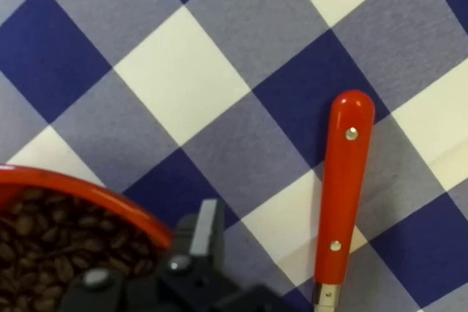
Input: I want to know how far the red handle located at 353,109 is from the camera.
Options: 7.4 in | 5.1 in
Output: 7.4 in
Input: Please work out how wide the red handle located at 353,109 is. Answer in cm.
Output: 1.6 cm
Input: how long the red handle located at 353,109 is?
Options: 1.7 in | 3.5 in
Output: 3.5 in
